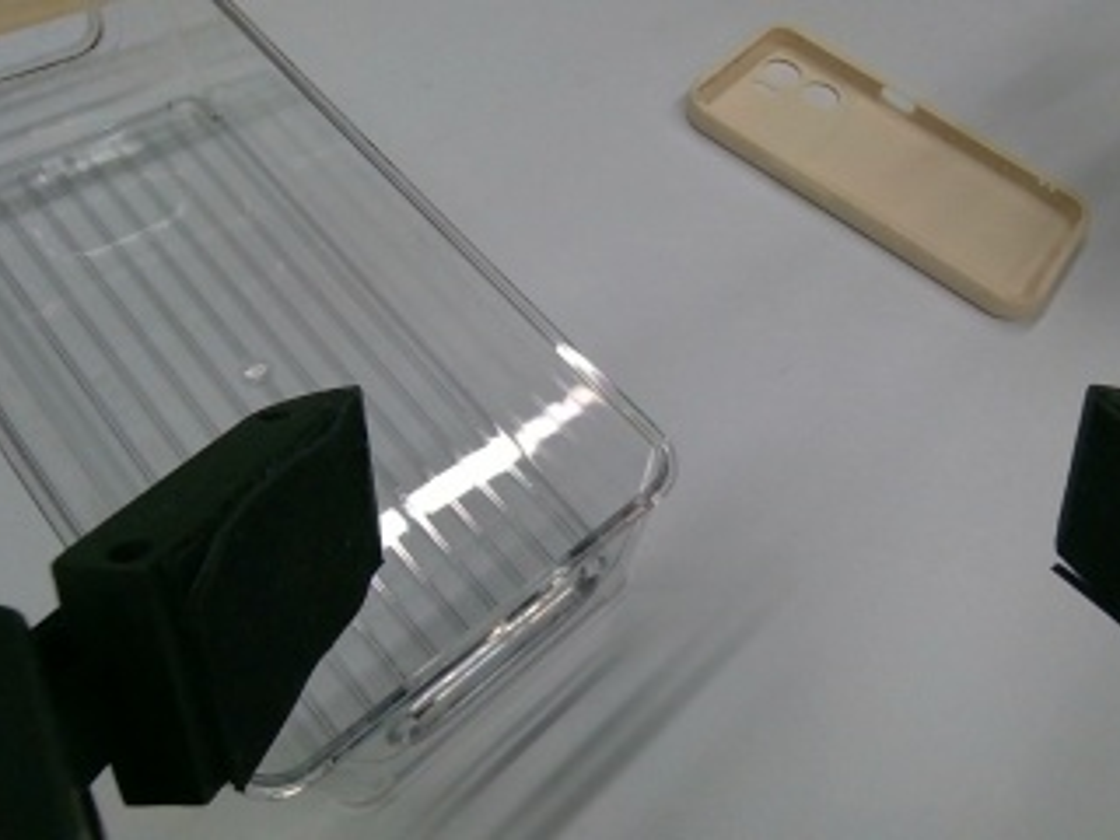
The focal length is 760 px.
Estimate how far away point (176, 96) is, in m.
0.285
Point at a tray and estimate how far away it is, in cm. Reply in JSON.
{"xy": [201, 267], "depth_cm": 25.0}
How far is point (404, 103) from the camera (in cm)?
30.2
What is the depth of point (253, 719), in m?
0.067
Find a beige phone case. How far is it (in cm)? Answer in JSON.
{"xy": [904, 176], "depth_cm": 32.6}
